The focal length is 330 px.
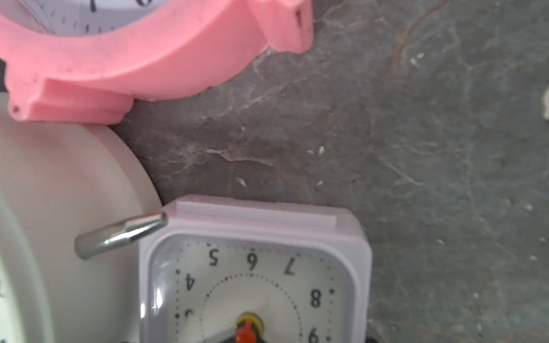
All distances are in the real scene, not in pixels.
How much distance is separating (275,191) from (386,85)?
0.046 metres

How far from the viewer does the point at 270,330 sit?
8.5 cm

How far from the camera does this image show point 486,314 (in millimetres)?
107

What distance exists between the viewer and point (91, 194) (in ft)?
0.302

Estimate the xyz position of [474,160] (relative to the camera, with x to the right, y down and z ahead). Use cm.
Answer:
(5.8, -0.3, 10.2)

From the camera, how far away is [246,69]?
107 millimetres

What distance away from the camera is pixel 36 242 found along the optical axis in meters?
0.074

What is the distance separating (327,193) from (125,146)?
0.236 feet

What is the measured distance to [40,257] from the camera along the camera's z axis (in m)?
0.074

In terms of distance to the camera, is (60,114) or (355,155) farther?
(355,155)

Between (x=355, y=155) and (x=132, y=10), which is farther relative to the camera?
(x=355, y=155)

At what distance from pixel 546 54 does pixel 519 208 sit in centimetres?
4.0

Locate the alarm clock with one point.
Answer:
(256,326)

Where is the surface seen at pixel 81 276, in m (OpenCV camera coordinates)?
(-0.051, 0.026, 0.083)

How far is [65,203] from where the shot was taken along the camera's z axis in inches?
3.29

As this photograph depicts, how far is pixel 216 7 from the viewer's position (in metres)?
0.068

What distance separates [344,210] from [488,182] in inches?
1.64
